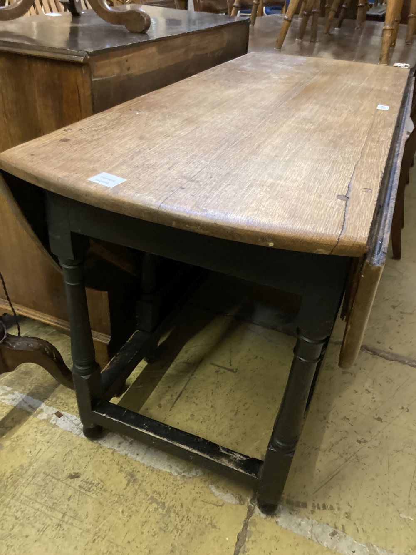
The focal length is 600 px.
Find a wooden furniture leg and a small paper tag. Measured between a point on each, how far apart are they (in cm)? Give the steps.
Wooden furniture leg: pixel (299, 382), depth ≈ 126.6 cm
Small paper tag: pixel (106, 179), depth ≈ 108.3 cm
Difference in the image plane ≈ 54.7 cm
Depth difference = 126.6 - 108.3 = 18.3 cm
Total distance = √(difference in the image plane² + depth difference²) = √(54.7² + 18.3²) = 57.7 cm
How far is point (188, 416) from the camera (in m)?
1.746
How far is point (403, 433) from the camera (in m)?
1.736
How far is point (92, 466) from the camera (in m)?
1.586
